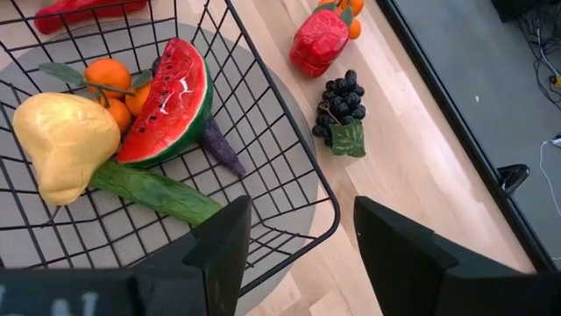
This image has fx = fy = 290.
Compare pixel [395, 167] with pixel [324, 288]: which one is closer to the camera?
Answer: Pixel [324, 288].
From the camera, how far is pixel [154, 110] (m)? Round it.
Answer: ~0.28 m.
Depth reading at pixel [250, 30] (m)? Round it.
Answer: ~0.42 m.
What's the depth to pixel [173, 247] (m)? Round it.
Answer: ~0.06 m.
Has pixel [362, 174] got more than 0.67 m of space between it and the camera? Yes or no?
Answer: No.
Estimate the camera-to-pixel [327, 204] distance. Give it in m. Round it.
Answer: ~0.39 m.
